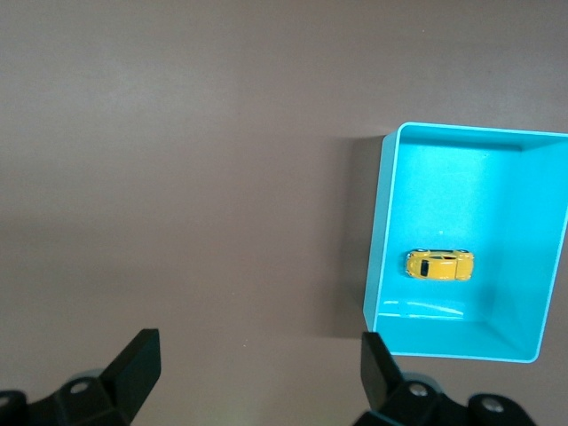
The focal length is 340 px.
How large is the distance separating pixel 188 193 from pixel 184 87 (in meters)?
0.164

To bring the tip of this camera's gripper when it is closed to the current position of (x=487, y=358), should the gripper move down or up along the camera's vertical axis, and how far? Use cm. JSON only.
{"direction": "down", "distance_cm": 14.5}

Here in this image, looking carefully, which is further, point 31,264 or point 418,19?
point 31,264

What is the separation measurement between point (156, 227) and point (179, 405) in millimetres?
325

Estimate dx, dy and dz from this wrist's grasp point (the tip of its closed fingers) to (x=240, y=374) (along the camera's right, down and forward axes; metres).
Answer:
(-0.068, 0.222, 0.436)

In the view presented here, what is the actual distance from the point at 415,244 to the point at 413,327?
134 millimetres

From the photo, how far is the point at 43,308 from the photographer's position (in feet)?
1.901

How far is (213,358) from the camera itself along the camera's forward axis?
595 mm

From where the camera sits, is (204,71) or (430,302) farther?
(430,302)

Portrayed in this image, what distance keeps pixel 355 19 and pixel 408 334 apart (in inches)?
19.11

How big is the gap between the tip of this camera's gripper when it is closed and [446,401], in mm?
84

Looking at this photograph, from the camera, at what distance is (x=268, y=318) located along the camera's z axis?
1.912ft

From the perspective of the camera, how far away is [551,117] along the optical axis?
0.530 m

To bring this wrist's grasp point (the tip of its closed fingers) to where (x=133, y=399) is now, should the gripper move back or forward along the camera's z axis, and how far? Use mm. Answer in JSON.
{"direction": "back", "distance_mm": 40}

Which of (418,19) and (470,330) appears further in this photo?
(470,330)

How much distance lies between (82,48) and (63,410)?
1.879 feet

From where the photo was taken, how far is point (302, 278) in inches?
22.50

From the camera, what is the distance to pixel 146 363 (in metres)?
0.136

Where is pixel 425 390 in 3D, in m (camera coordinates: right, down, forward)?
(0.042, 0.053, 0.103)

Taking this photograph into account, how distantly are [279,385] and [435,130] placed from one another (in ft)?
1.601

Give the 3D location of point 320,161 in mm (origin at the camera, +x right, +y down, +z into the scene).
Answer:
(55, -83, 541)

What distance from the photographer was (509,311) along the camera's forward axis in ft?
1.729

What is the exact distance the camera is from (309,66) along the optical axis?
0.518m

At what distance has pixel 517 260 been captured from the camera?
1.693 ft

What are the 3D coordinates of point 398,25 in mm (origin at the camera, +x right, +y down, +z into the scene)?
(169, -283, 509)
